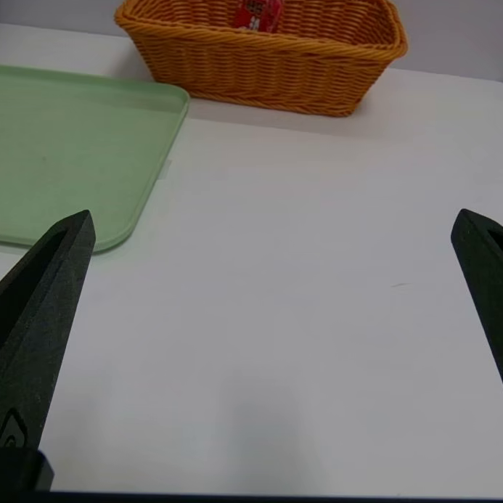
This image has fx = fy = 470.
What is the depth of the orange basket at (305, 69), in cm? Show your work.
Real size ≈ 26.0 cm
Edge pixels: (127, 32), (395, 58)
Size in pixels = √((395 − 127)² + (58 − 32)²) = 269 px
Depth = focal length × real size ÷ size in pixels = 470 × 26.0 ÷ 269 = 45.4 cm
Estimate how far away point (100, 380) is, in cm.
26.6
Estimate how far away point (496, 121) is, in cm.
53.8
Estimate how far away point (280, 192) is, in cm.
40.8
